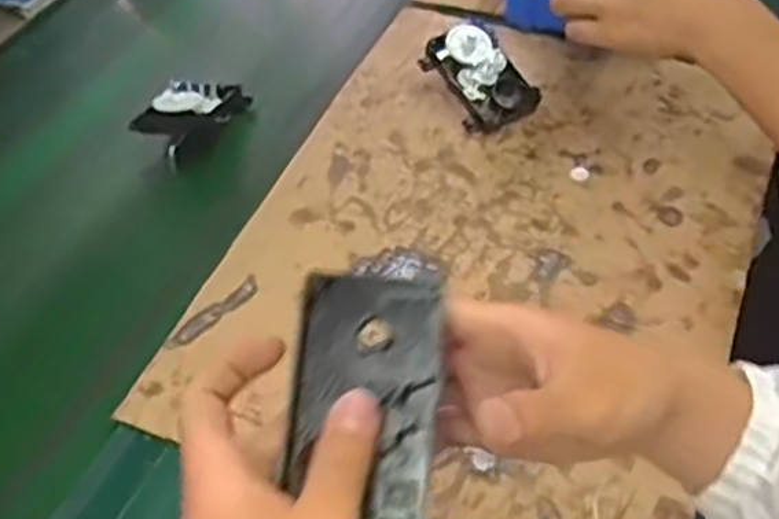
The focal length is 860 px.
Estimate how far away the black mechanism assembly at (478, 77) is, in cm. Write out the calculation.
Opposite edges: (442, 33), (514, 122)
True size ≈ 10.0 cm
Size in pixels = √((514 - 442)² + (122 - 33)²) = 114 px
Depth = focal length × true size / size in pixels = 860 × 10.0 / 114 = 75.4 cm
